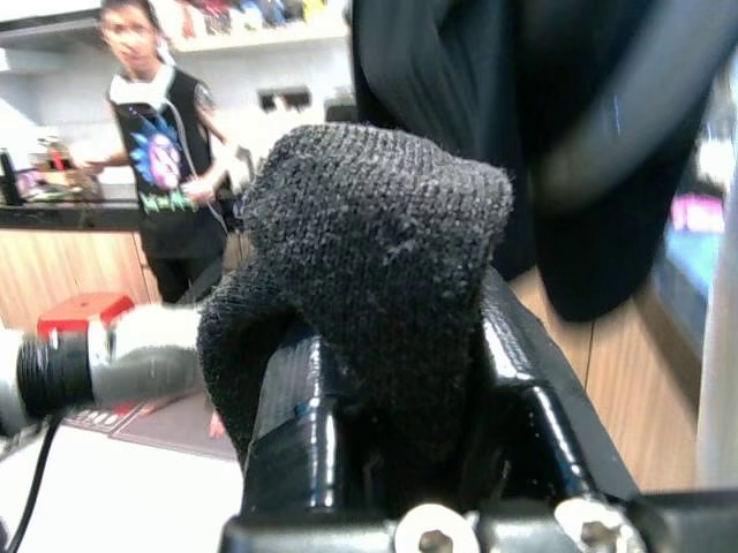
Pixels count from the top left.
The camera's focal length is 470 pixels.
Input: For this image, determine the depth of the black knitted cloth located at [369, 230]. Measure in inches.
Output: Approximately 2.2 in
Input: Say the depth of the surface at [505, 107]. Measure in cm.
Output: Approximately 25.9 cm
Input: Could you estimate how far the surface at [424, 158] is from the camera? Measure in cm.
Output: Approximately 6.2 cm
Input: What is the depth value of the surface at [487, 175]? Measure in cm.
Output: Approximately 6.2 cm
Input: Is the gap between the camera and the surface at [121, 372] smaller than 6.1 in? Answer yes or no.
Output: No
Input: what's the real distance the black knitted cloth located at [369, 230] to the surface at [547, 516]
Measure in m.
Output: Approximately 0.044 m
